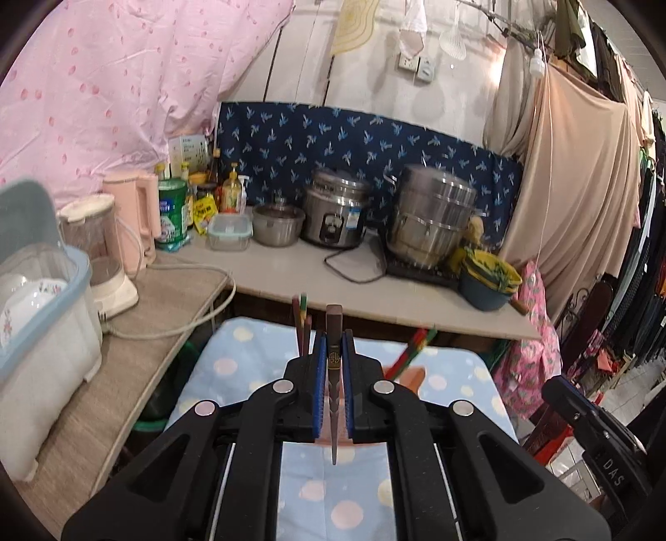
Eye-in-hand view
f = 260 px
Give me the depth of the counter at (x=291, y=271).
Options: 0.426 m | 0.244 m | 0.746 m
0.746 m
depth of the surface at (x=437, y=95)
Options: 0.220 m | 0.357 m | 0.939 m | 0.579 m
0.939 m
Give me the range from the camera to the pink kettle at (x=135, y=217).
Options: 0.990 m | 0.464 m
0.464 m
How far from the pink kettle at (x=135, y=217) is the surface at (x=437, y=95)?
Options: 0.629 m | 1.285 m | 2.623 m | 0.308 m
1.285 m
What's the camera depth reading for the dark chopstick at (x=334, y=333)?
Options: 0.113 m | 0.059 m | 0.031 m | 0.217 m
0.113 m
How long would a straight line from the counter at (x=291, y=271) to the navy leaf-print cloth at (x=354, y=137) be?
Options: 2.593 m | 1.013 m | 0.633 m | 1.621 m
0.633 m
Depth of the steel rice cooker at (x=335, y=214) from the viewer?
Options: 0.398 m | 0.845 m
0.845 m
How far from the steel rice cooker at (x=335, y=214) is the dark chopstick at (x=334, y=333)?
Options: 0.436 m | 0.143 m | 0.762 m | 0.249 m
0.762 m
